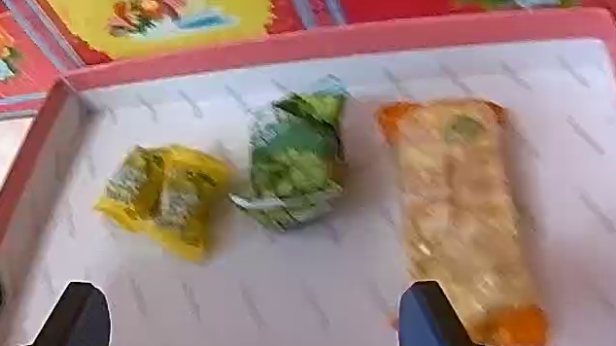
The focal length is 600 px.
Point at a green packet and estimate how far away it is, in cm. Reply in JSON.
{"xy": [295, 137], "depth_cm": 22.9}
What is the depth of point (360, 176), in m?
0.243
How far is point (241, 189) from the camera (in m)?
0.262
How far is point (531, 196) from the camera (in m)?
0.208
